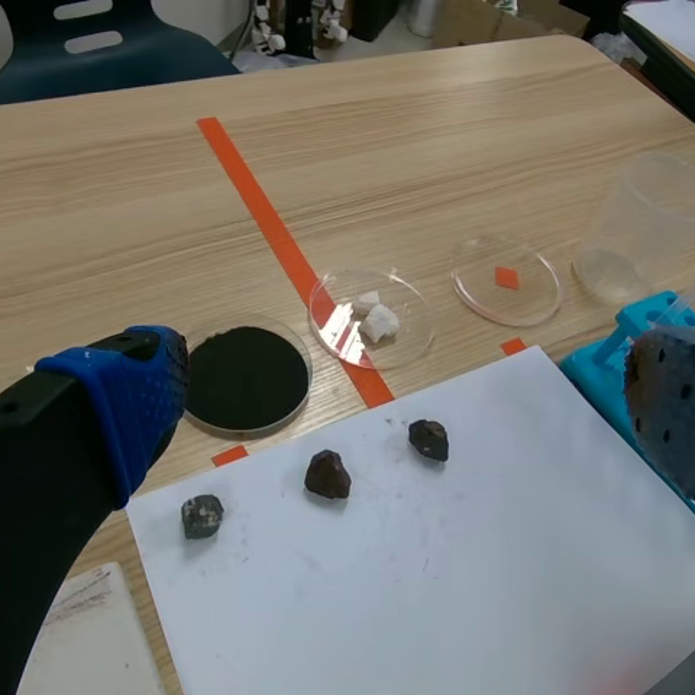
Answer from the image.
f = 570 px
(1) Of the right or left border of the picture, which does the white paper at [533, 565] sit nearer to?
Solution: right
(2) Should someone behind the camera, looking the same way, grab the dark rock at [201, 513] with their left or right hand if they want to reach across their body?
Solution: right
